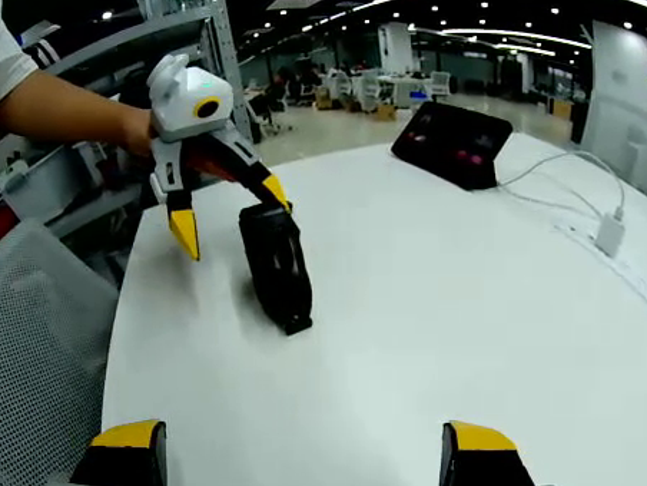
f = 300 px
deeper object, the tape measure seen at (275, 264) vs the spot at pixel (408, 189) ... spot at pixel (408, 189)
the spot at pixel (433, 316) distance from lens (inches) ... 9.2
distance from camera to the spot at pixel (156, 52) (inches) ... 44.6
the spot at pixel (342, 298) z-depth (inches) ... 10.2
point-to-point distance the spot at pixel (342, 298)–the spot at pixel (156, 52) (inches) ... 62.4
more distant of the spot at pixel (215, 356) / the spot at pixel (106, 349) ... spot at pixel (106, 349)
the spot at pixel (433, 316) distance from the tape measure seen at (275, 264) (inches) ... 5.4
